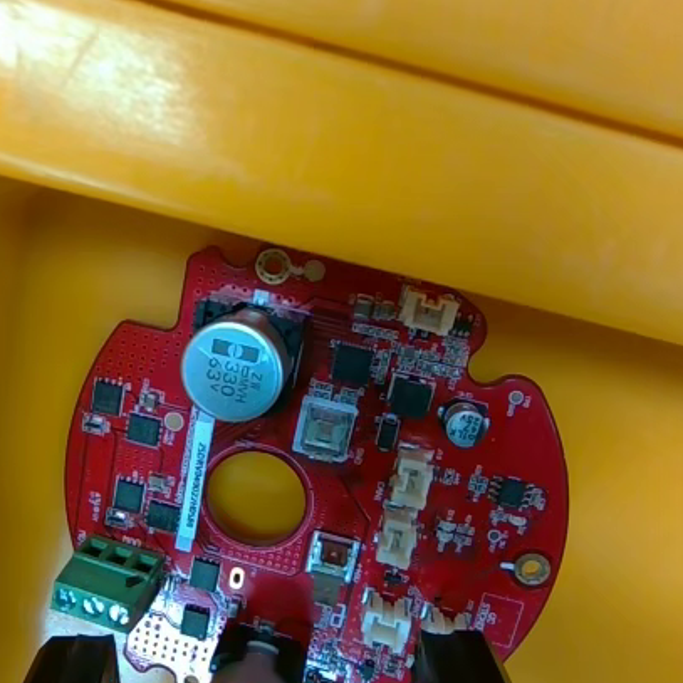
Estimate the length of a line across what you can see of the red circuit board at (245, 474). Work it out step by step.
True size: about 9.1 cm
Opposite edges: (71, 434), (563, 549)
Apparent size = sqrt((563 - 71)^2 + (549 - 434)^2) = 505 px
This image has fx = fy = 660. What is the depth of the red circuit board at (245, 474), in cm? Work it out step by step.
Depth = focal length * true size / apparent size = 660 * 9.1 / 505 = 11.9 cm
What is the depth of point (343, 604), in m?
0.122
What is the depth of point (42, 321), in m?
0.122
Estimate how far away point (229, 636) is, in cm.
12.4
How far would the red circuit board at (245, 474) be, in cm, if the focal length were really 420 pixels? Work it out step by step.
Depth = focal length * true size / apparent size = 420 * 9.1 / 505 = 7.6 cm
